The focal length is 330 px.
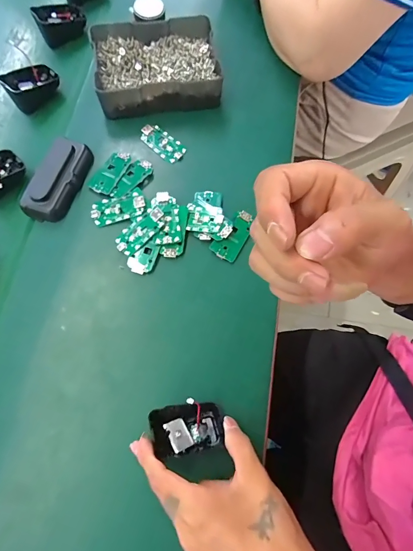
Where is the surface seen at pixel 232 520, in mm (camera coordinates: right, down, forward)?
(19, 177, 239)

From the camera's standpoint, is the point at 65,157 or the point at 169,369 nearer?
the point at 169,369

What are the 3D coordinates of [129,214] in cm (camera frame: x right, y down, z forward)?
(-9.2, -7.3, 39.2)

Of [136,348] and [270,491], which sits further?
[136,348]

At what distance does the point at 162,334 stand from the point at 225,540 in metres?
0.191

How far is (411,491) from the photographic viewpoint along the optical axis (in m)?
0.372

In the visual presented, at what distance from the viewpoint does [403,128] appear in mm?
731

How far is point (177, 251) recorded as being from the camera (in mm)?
379

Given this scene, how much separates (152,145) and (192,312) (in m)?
0.224

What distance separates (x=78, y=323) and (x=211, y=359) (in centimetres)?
15.1

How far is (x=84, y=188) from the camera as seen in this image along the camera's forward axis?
40.7 cm

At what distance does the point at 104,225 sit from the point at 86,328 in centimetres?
12.2

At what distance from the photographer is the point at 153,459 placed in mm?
274

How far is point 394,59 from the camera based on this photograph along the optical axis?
20.38 inches

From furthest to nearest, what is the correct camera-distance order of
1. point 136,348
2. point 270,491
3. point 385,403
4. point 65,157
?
point 385,403 → point 65,157 → point 136,348 → point 270,491

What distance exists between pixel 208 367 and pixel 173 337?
0.052 metres

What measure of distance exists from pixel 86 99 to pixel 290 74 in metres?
0.300

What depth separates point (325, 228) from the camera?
0.168 meters

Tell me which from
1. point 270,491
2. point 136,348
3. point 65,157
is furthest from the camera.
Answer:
point 65,157

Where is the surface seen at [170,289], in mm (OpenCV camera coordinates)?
(-41, 16, 373)

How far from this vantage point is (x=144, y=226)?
37.9 centimetres

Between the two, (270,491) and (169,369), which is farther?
(169,369)

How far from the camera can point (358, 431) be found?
44.3cm
